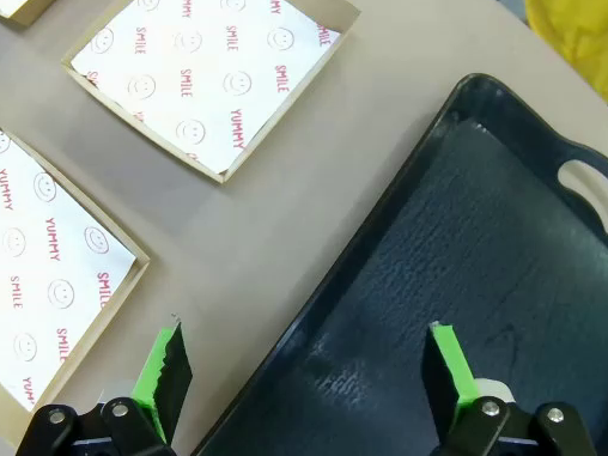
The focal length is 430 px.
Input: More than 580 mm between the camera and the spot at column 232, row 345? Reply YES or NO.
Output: NO
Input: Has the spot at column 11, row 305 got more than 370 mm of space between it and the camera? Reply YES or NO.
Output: NO
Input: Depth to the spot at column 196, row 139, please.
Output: It's about 252 mm away.
